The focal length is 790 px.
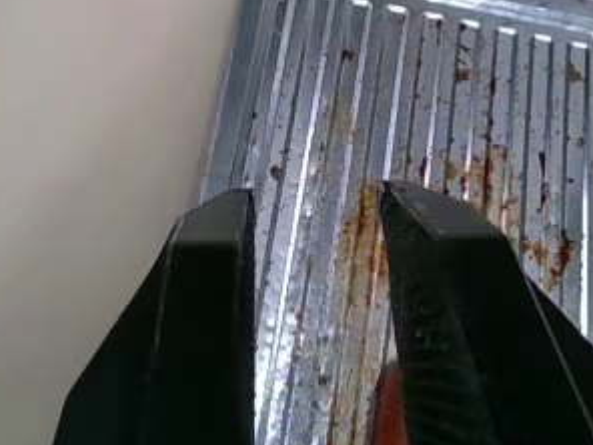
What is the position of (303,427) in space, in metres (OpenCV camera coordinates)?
(0.002, 0.054, 0.217)

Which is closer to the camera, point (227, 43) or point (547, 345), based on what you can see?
point (547, 345)

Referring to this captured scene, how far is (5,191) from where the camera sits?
0.235 metres

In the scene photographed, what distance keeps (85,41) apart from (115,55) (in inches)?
0.44

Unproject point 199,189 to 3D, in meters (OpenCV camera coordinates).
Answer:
(-0.029, -0.010, 0.239)

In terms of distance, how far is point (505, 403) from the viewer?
0.063m

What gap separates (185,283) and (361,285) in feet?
0.533

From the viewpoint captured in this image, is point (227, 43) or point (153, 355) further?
point (227, 43)

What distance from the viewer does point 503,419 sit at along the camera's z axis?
0.062 meters

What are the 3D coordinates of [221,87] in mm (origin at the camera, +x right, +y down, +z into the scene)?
(-25, -45, 258)

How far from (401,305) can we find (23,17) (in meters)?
0.208

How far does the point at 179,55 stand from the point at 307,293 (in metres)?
0.092

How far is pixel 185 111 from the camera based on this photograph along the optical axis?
9.97 inches

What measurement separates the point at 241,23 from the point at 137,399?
0.202 metres

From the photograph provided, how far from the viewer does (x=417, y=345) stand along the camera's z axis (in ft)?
0.268

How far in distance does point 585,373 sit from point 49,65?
220 millimetres

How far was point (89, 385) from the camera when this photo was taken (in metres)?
0.067

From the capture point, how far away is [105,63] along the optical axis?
25.4 cm

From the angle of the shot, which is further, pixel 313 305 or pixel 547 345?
pixel 313 305

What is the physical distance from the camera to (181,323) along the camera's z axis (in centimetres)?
7.0

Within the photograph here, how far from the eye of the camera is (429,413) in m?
0.077
